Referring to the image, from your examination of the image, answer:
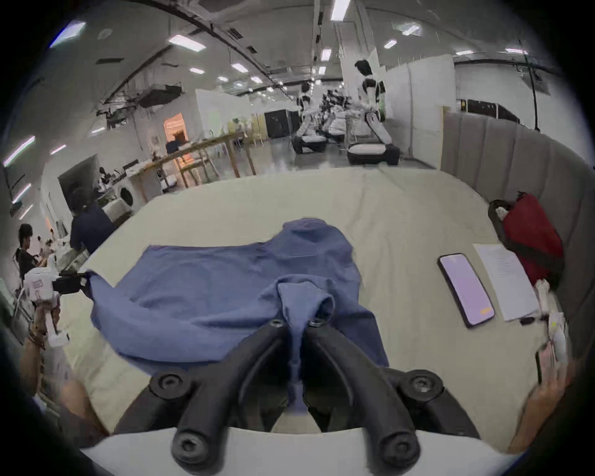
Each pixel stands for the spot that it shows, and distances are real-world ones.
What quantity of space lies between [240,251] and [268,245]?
7.1 cm

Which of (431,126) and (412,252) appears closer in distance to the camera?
(412,252)

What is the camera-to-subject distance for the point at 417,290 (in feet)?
0.808

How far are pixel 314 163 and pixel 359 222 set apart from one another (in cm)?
260.8

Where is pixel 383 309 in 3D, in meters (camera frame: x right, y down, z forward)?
(0.133, 0.110, 0.236)

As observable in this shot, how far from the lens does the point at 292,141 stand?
326.7 centimetres

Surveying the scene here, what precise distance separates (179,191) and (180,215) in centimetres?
53.0

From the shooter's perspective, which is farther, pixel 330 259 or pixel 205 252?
pixel 205 252

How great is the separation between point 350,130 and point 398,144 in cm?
129.7

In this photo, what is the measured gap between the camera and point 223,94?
18.171ft

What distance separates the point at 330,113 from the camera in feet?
12.222

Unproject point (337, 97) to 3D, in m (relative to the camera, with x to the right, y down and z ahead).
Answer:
(0.457, -1.618, 1.570)

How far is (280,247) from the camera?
0.350m

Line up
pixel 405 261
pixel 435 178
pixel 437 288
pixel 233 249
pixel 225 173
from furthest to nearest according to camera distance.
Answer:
pixel 225 173 > pixel 435 178 > pixel 233 249 > pixel 405 261 > pixel 437 288

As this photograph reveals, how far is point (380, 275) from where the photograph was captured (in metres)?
0.288

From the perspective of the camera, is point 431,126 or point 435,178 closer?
point 435,178

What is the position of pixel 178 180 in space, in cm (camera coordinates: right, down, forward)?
(-302.1, -145.6, 361.9)

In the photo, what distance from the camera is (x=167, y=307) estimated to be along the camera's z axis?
0.884 feet

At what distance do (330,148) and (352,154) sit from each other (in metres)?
1.897

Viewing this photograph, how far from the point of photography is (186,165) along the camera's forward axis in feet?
8.334

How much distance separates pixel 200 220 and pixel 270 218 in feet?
0.914

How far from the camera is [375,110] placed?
1.609 m

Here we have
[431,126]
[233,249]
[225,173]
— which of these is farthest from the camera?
[225,173]
